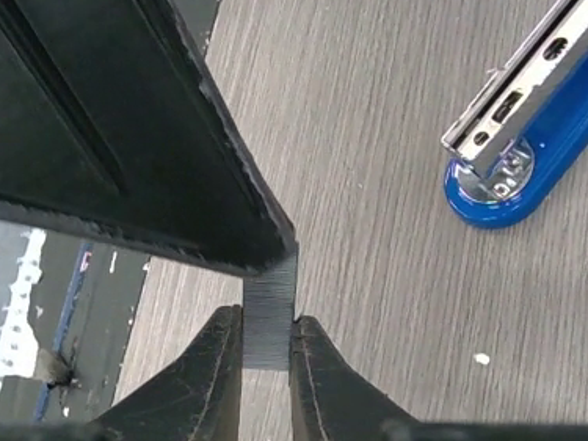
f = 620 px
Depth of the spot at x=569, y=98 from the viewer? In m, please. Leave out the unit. 0.218
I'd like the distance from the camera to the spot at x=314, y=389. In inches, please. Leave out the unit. 3.7
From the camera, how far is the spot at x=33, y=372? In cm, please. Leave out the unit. 35.9
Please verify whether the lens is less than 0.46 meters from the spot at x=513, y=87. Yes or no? yes
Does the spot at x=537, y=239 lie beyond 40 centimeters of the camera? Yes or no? no
